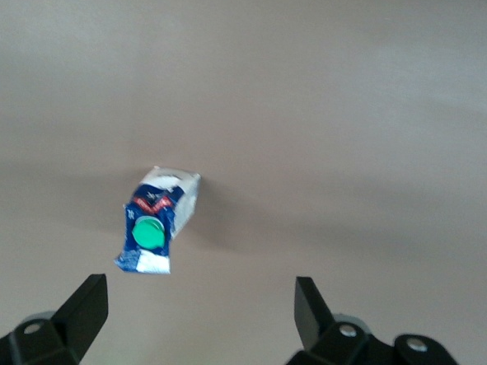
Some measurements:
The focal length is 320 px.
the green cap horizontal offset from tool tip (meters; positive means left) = +0.069
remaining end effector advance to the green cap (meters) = 0.179
